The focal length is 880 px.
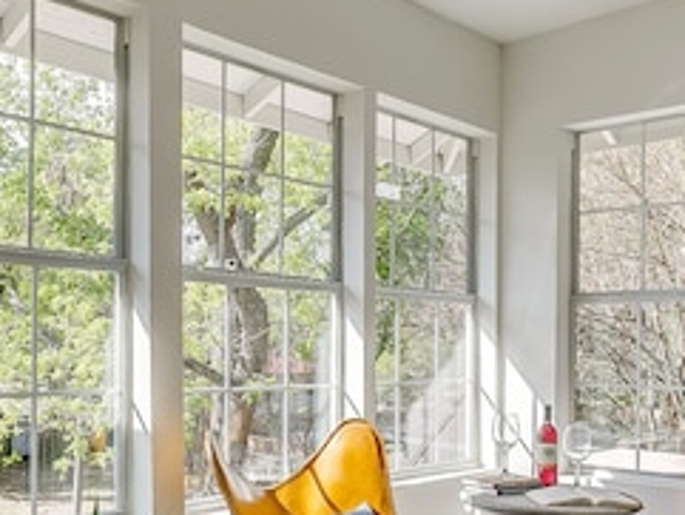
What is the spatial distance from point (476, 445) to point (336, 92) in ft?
6.10

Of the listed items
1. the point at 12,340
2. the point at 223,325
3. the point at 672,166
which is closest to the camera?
the point at 12,340

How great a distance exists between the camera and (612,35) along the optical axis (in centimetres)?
429

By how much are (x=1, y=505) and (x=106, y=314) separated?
70cm

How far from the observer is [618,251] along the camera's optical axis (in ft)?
14.1

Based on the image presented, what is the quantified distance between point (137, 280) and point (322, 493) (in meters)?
1.03

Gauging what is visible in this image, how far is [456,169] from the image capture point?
179 inches

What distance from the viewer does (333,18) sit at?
3.73 metres

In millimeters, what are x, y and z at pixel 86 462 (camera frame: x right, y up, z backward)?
(-831, -665, -2756)

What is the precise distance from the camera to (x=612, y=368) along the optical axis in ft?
13.8

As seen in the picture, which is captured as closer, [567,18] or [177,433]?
[177,433]

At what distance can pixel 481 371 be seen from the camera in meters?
4.48

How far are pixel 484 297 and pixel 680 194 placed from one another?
101 cm

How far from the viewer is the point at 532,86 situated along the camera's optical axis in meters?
4.53

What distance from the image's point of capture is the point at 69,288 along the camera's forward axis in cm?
277

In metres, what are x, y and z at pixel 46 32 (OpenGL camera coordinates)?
(-0.93, 0.69, -2.85)

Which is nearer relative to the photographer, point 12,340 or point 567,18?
point 12,340

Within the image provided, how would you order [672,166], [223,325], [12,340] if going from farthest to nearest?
[672,166] > [223,325] > [12,340]

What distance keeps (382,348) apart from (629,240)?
1.29 meters

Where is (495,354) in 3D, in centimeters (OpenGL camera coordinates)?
(77, -50, -447)

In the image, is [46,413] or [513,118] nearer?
[46,413]

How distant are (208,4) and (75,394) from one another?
1428mm

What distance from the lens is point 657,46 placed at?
4129 mm
